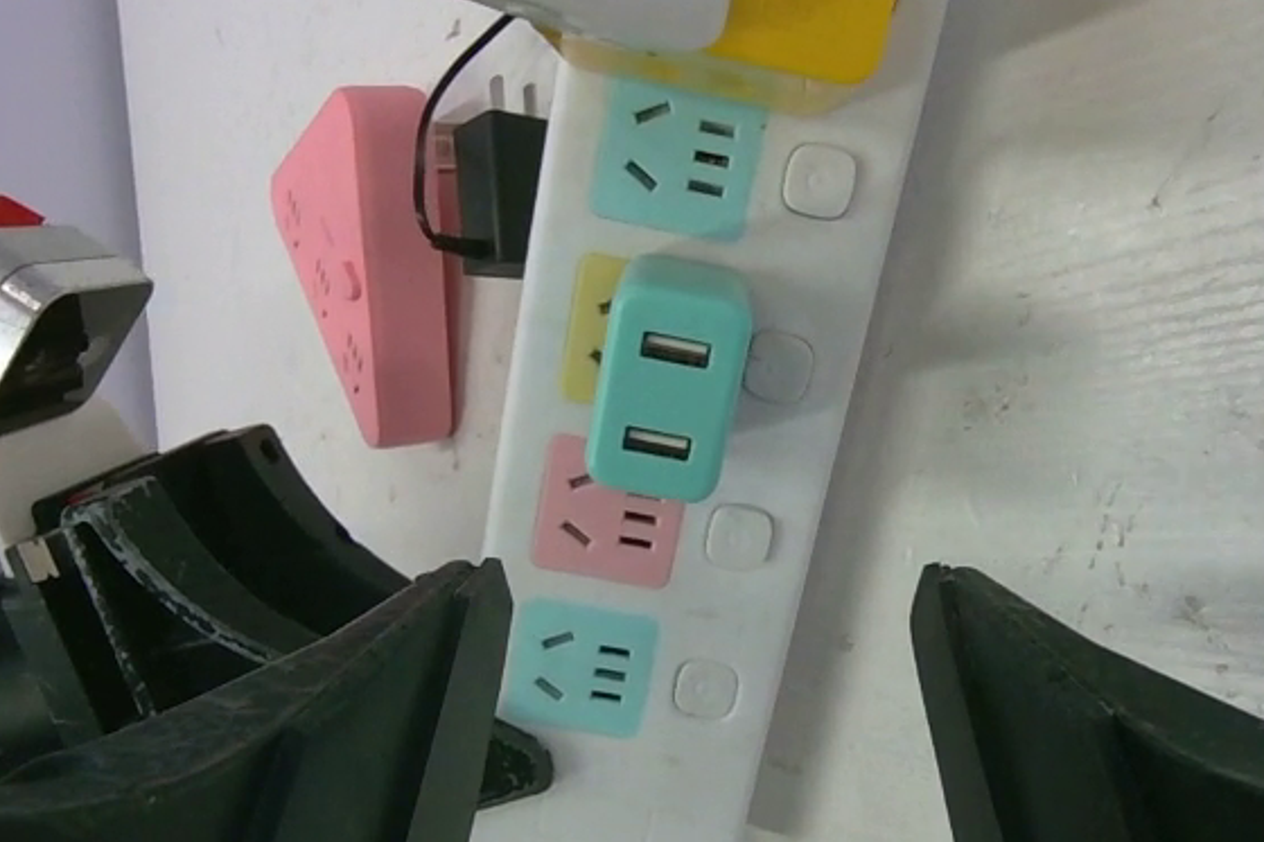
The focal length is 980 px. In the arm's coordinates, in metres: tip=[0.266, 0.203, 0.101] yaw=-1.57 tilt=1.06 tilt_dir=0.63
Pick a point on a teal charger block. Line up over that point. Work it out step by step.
Teal charger block: pixel (682, 314)
Where the gripper would land: (1036, 514)
Offset right in the picture ≈ -0.035 m
Offset up in the picture ≈ 0.043 m
Picture right, in the arm's axes = (cos(yaw), sin(yaw)) = (cos(-1.57), sin(-1.57)) = (0.001, -1.000)
Picture up, in the arm's axes = (-sin(yaw), cos(yaw)) = (1.000, 0.001)
Move = offset right × picture right + offset up × picture up = -0.035 × (0.001, -1.000) + 0.043 × (1.000, 0.001) = (0.043, 0.035) m
Goal = tip + move = (0.266, 0.203) + (0.043, 0.035) = (0.309, 0.238) m
Distance to move = √(0.043² + 0.035²) = 0.055 m
Lined up before moving (within 0.02 m)? 0.055 ≥ 0.02, so no
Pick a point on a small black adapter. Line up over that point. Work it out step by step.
Small black adapter: pixel (504, 136)
Where the gripper would land: (1036, 514)
Offset right in the picture ≈ -0.169 m
Offset up in the picture ≈ 0.105 m
Picture right, in the arm's axes = (cos(yaw), sin(yaw)) = (cos(-1.57), sin(-1.57)) = (0.001, -1.000)
Picture up, in the arm's axes = (-sin(yaw), cos(yaw)) = (1.000, 0.001)
Move = offset right × picture right + offset up × picture up = -0.169 × (0.001, -1.000) + 0.105 × (1.000, 0.001) = (0.105, 0.169) m
Goal = tip + move = (0.266, 0.203) + (0.105, 0.169) = (0.371, 0.372) m
Distance to move = √(0.105² + 0.169²) = 0.199 m
Lined up before moving (within 0.02 m)? 0.199 ≥ 0.02, so no
